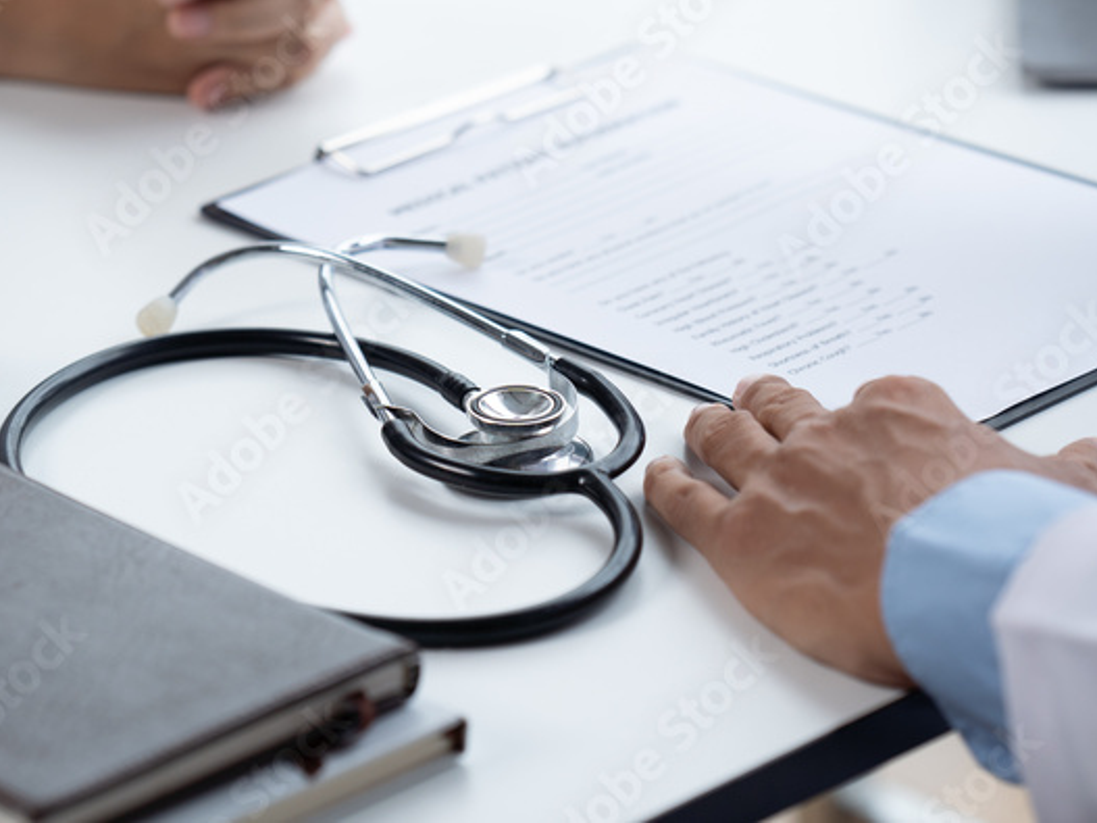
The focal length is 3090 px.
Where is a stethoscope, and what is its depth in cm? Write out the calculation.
Pixel: (471, 459)
Endpoints: (140, 315), (633, 509)
Span in the image = √((633 − 140)² + (509 − 315)²) = 530 px
True span ≈ 13.0 cm
Depth = focal length × true span / span in the image = 3090 × 13.0 / 530 = 75.8 cm
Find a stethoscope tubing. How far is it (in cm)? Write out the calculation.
Pixel: (409, 453)
Endpoints: (46, 378), (640, 540)
Span in the image = √((640 − 46)² + (540 − 378)²) = 616 px
True span ≈ 15.0 cm
Depth = focal length × true span / span in the image = 3090 × 15.0 / 616 = 75.2 cm
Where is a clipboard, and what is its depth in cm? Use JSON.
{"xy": [569, 84], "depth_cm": 98.3}
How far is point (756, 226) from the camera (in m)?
0.87
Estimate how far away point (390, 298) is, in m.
0.84
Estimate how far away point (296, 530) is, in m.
0.74
